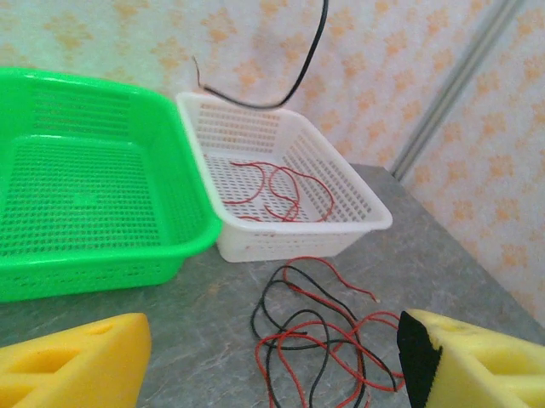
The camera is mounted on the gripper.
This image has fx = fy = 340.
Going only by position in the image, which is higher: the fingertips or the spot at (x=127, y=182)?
the spot at (x=127, y=182)
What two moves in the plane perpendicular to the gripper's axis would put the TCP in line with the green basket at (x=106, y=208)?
left 22.2 centimeters, down 12.7 centimeters
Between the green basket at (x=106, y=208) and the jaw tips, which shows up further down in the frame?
the jaw tips
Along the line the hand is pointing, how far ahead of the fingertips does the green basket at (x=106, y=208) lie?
~32.6 centimeters
